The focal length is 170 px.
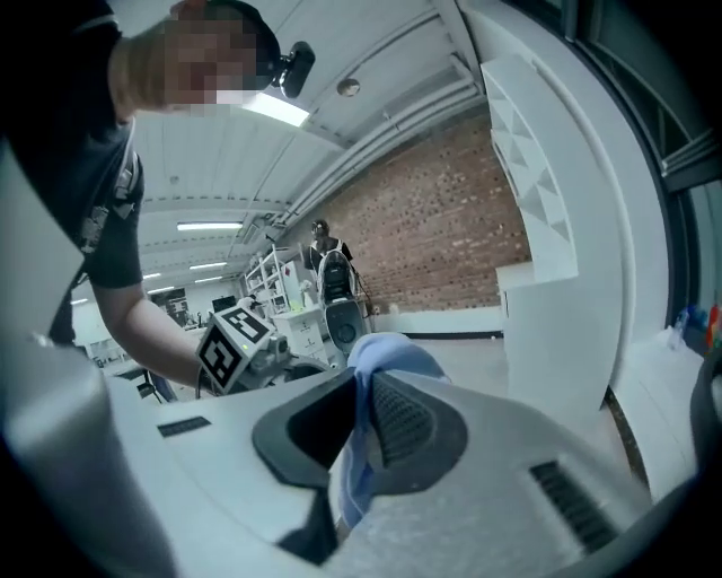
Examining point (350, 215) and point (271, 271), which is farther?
point (271, 271)

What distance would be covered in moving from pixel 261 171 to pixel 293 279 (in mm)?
1835

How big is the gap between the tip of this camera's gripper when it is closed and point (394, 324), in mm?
2375

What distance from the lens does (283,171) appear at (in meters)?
2.255

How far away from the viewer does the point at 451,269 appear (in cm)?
178.9

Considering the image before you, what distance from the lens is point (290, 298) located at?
9.856 ft

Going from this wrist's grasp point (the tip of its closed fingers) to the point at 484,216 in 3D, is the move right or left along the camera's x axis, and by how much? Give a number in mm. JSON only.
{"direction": "right", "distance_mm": 1227}

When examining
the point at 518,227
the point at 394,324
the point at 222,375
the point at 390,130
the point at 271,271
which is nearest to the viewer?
the point at 222,375

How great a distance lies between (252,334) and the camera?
183 mm

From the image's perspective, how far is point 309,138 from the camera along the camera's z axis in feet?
5.199

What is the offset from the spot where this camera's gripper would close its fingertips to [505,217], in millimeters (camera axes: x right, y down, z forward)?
(1398, -701, 1229)

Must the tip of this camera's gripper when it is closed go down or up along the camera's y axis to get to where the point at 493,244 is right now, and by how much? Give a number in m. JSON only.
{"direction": "up", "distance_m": 0.442}

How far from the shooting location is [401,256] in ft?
7.097

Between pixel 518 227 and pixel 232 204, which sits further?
pixel 232 204

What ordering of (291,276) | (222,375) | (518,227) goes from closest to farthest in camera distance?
1. (222,375)
2. (518,227)
3. (291,276)

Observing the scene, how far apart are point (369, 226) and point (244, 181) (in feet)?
7.066

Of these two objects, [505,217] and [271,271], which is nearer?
[505,217]

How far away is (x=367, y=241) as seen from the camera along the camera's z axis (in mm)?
2461

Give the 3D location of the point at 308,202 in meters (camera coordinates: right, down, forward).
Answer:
(-1.010, -1.419, 2.760)

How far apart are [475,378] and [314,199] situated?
3.237 metres

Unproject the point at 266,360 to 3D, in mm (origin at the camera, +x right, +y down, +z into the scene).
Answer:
(-121, 95, 180)

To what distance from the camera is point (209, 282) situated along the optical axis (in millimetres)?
4380

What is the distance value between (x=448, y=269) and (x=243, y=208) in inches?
136.28

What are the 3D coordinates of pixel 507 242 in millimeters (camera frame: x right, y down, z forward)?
(1406, -403, 1375)

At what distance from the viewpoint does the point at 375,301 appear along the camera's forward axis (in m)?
2.552

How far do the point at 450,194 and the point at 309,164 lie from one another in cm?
213.7

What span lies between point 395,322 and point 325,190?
7.656 ft
